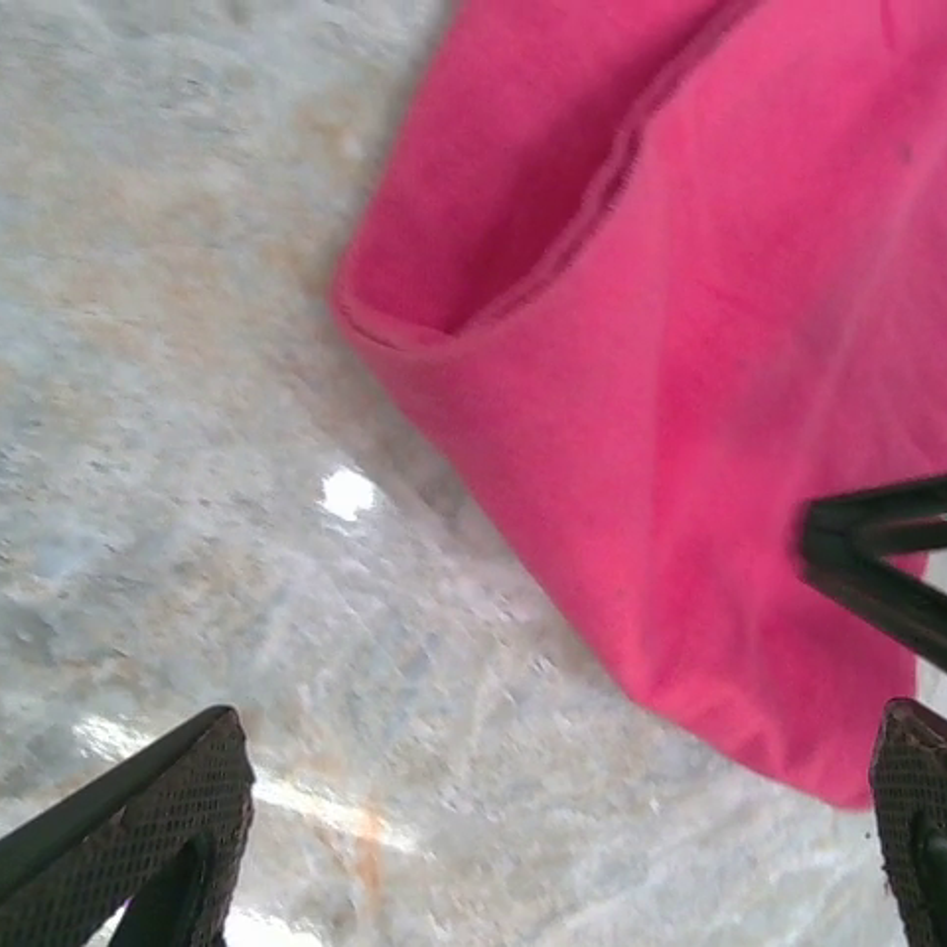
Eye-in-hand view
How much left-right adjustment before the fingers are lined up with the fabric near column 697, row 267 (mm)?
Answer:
Right 42 mm.
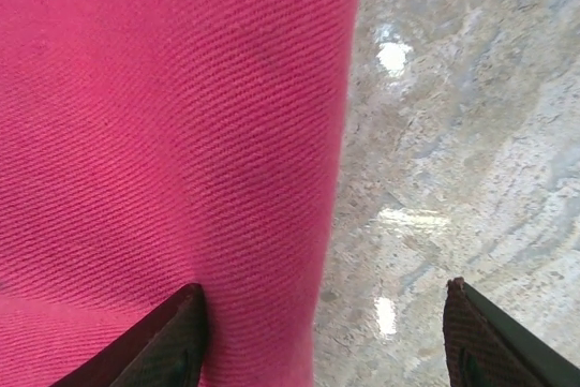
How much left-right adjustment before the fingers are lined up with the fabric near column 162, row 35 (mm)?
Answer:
Left 37 mm.
